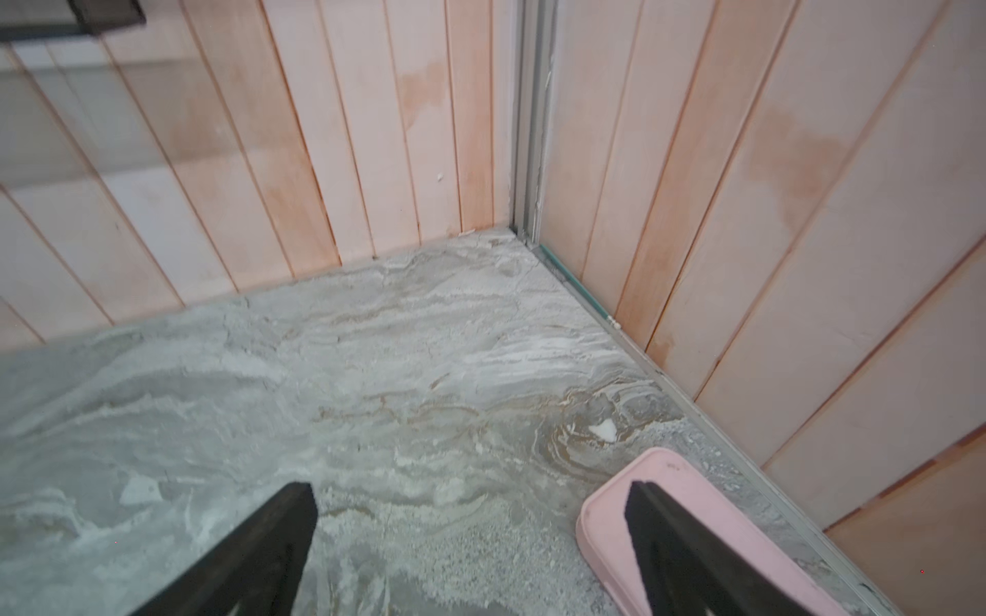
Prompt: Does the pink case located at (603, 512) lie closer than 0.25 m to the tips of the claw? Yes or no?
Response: Yes

